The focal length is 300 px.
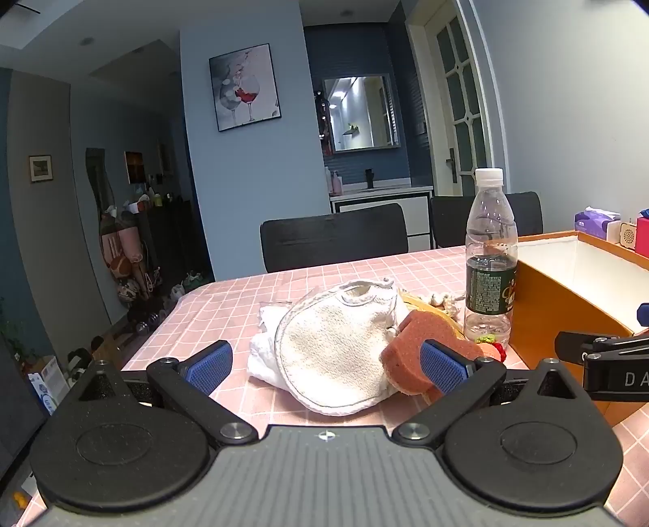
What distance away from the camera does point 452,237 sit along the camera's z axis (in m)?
0.883

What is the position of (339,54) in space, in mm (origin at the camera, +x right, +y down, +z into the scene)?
(117, -1907, 2181)

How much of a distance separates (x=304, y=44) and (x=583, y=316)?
2.259 meters

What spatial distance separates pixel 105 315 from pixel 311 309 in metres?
2.758

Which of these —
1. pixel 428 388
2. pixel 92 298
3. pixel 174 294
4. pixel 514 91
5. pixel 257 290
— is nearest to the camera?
pixel 428 388

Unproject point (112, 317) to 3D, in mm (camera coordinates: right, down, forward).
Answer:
(-1986, 432, 2302)

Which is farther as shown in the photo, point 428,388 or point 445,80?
point 445,80

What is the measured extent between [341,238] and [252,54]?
1.739m

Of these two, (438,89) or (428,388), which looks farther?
(438,89)

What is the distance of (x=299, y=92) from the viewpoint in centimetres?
181.0

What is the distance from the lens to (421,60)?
1.747 metres

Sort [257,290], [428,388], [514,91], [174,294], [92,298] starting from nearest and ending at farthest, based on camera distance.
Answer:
[428,388], [257,290], [514,91], [92,298], [174,294]

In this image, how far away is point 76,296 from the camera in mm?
1851

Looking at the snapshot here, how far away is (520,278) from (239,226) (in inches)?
77.47

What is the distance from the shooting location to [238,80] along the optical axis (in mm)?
1735

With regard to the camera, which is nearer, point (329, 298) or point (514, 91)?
point (329, 298)

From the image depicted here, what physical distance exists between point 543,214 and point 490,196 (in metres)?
1.046

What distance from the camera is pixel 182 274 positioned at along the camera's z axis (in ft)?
10.713

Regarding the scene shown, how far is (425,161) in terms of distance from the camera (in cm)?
218.1

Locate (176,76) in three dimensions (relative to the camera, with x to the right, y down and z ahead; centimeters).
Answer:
(-166.9, -216.8, 256.5)

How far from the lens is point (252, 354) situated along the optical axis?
1.193 ft

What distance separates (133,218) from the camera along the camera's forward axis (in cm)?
258.0

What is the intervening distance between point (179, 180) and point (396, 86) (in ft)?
10.023
